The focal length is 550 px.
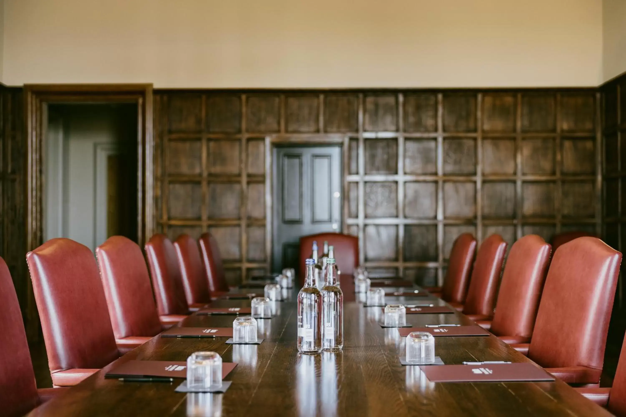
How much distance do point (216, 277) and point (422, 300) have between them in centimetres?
215

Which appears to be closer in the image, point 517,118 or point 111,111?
point 517,118

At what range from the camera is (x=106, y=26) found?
577 centimetres

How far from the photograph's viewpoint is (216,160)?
582 centimetres

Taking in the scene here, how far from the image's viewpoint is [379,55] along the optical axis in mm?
5727

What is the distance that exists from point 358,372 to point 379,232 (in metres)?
4.40

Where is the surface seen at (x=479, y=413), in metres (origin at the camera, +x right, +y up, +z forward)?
(0.34, -0.41, 1.11)

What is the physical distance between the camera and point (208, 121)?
5.79m

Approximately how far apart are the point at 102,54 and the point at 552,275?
5.13 metres

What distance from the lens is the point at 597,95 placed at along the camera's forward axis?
223 inches

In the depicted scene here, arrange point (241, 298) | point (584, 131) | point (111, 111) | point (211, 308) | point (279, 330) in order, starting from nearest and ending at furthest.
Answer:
point (279, 330) → point (211, 308) → point (241, 298) → point (584, 131) → point (111, 111)

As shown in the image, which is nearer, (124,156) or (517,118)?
(517,118)

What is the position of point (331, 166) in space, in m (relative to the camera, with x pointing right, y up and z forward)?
(0.19, 0.45, 5.90)

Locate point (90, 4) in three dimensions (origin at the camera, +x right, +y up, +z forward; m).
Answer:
(-2.34, 2.14, 5.78)

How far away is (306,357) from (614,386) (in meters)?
0.83

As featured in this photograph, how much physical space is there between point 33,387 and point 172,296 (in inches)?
68.2

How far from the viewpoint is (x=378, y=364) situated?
1513mm

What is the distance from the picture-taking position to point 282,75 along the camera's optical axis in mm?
5730

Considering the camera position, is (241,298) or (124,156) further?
(124,156)

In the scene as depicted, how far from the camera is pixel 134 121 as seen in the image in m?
8.00

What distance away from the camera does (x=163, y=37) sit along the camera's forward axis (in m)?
5.77

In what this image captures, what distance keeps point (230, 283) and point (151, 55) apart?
252 centimetres

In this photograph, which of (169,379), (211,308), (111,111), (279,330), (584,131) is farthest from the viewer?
(111,111)
